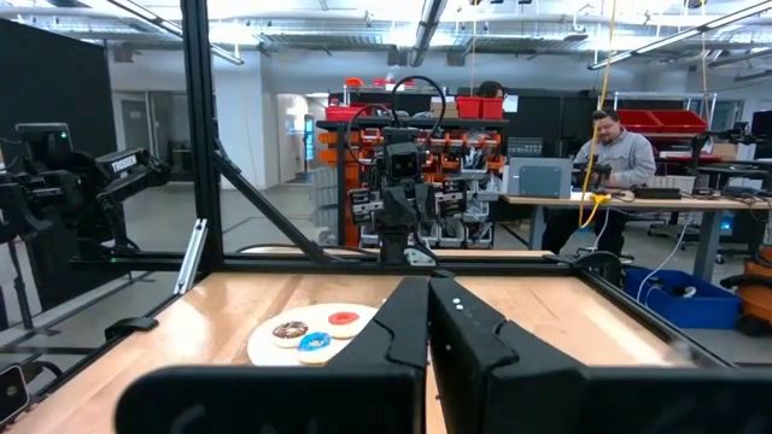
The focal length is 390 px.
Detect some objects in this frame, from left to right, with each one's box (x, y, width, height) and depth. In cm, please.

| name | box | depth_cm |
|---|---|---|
| wooden workbench | [11, 274, 677, 160] | 56.2 |
| white round plate | [247, 304, 131, 62] | 45.9 |
| brown chocolate donut | [273, 321, 36, 18] | 50.8 |
| blue frosted donut | [298, 332, 34, 20] | 48.4 |
| red plastic bin | [326, 106, 33, 16] | 271.4 |
| red frosted donut | [328, 312, 31, 14] | 53.4 |
| red plastic bin | [456, 96, 28, 23] | 223.9 |
| red plastic bin | [480, 98, 23, 21] | 225.1 |
| wooden workbench | [501, 193, 271, 88] | 252.0 |
| gray metal box | [508, 158, 65, 41] | 226.7 |
| blue plastic bin | [624, 269, 117, 60] | 226.1 |

